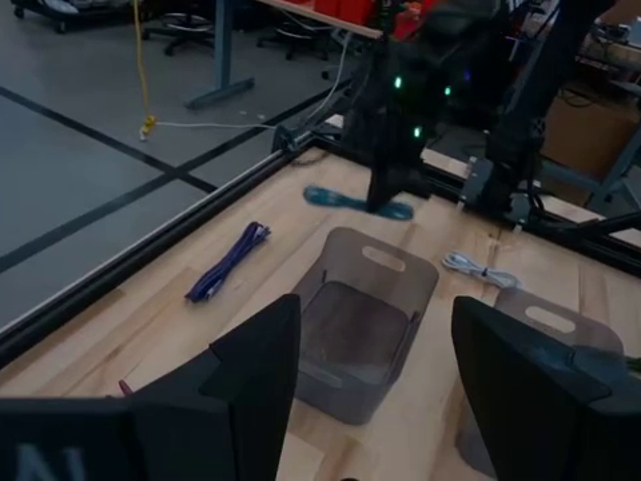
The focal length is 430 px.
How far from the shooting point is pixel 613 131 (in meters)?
2.015

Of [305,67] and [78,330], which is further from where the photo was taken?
[305,67]

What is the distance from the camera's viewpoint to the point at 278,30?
433.1cm

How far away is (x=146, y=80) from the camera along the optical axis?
3.252 meters

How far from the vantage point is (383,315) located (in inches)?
21.16

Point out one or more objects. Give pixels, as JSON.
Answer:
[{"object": "teal USB-C cable", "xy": [330, 201]}]

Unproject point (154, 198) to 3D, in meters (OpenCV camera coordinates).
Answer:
(-0.818, -0.207, 2.180)

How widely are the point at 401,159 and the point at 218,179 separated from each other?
201.8 centimetres

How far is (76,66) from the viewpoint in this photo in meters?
3.242

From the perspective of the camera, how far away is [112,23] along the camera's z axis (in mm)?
4013

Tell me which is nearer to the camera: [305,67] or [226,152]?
[226,152]

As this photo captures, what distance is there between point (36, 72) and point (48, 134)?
90.2 cm

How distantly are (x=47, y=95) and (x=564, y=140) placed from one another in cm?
306.7

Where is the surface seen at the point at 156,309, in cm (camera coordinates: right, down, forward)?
(-18.3, 7.7, 49.4)

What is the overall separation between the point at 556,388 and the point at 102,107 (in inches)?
127.01

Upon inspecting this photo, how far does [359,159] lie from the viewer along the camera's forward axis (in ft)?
2.819

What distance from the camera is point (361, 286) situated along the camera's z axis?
555mm

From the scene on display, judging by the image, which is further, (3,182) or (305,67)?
(305,67)
